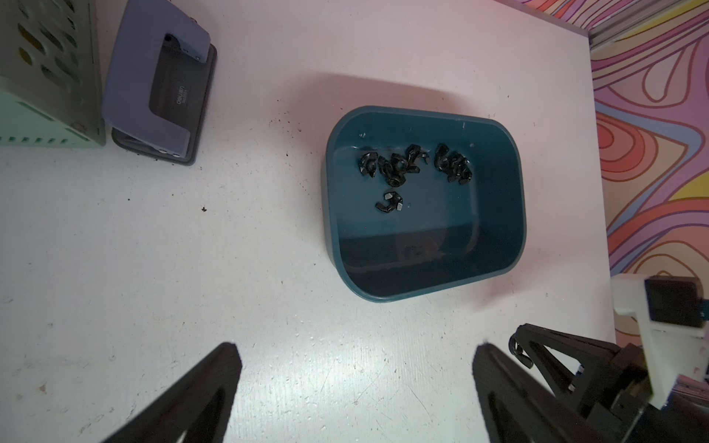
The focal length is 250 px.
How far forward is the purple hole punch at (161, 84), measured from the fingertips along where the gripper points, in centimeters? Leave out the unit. 16.4
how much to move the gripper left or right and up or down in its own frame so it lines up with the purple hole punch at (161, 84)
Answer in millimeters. 158 to the left, 88 up
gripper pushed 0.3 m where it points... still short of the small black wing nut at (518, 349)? nope
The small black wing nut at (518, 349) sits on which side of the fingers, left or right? right
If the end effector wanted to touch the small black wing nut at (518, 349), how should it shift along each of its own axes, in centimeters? 20.1 to the right, 18.4 down, 14.0 forward
